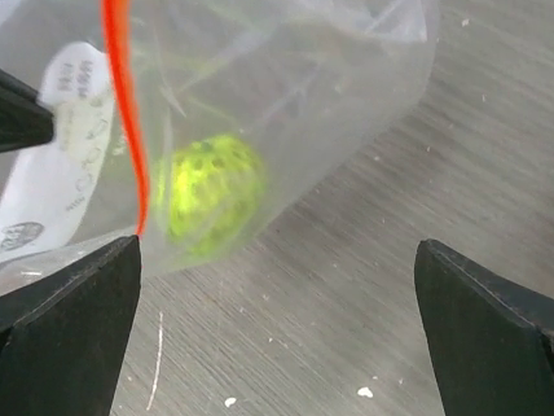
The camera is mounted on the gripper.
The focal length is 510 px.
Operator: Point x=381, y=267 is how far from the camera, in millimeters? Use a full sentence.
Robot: The camera sees point x=381, y=267 at a depth of 402 millimeters.
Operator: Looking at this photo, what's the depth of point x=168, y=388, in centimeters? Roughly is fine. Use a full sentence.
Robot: In this image, the depth of point x=168, y=388 is roughly 42 centimeters.
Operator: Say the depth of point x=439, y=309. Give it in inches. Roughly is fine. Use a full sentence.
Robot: In this image, the depth of point x=439, y=309 is roughly 5 inches.
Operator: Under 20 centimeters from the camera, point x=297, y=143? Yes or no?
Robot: No.
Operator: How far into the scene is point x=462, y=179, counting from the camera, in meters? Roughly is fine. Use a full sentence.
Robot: Along the camera's viewing axis, point x=462, y=179 is 0.40 meters out.
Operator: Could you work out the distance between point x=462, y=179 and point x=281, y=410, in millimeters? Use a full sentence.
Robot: The real-world distance between point x=462, y=179 and point x=281, y=410 is approximately 229 millimeters.
